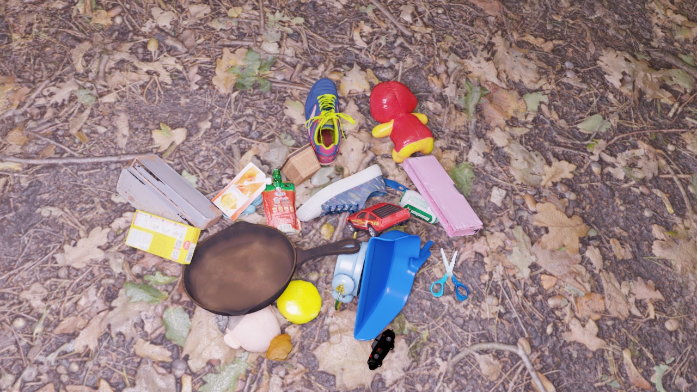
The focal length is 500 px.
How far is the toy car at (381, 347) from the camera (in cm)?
103.8
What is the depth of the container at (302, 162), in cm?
113.5
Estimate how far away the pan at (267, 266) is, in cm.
100.8
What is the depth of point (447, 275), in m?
1.139
